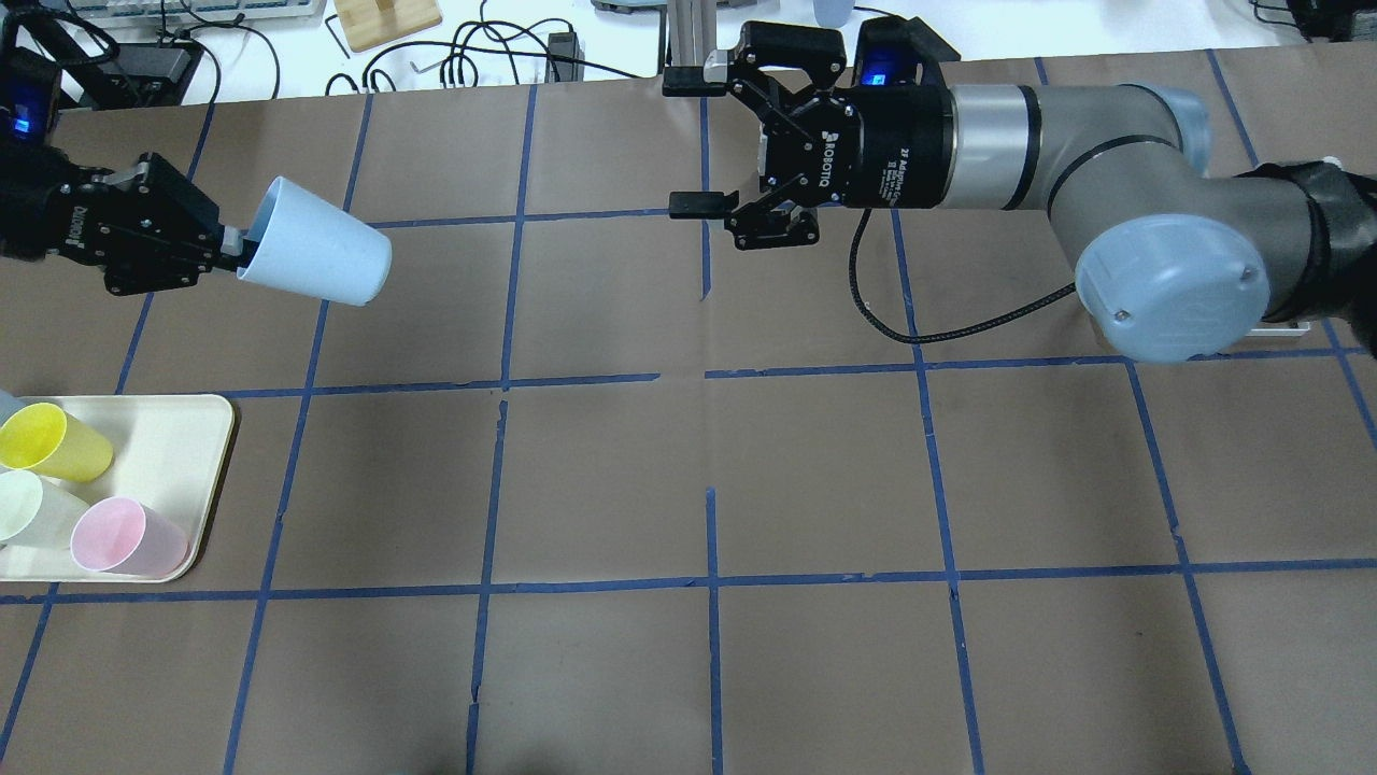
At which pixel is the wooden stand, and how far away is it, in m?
(365, 24), 1.260 m
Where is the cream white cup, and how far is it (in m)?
(34, 510), 0.777 m
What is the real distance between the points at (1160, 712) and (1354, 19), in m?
1.024
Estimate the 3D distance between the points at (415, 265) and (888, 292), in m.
0.602
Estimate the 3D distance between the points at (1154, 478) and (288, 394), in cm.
98.9
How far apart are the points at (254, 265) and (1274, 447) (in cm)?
98.2
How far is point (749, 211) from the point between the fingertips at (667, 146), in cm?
6.9
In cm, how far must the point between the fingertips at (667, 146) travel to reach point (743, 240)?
8.5
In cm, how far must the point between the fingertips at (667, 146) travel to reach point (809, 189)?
9.6
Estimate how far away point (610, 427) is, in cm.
86.4
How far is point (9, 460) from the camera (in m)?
0.810
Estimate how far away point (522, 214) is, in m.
0.992
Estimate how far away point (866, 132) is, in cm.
44.1
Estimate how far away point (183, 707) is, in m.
0.762
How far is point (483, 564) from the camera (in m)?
0.802
